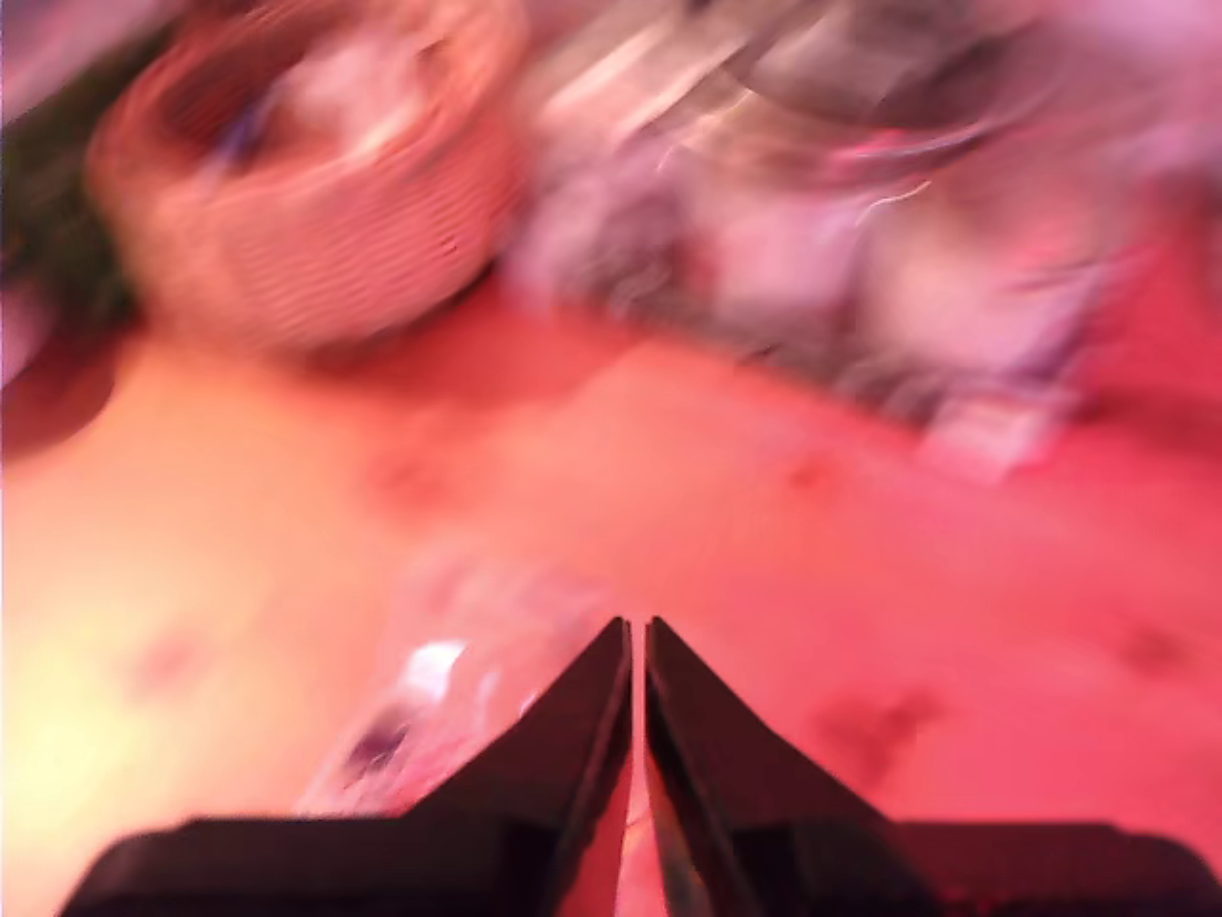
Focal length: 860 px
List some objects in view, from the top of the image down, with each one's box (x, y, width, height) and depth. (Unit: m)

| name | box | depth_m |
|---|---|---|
| woven basket | [88, 0, 437, 350] | 0.421 |
| clear plastic bag | [510, 136, 172, 175] | 0.448 |
| clear plastic bag | [298, 546, 313, 272] | 0.395 |

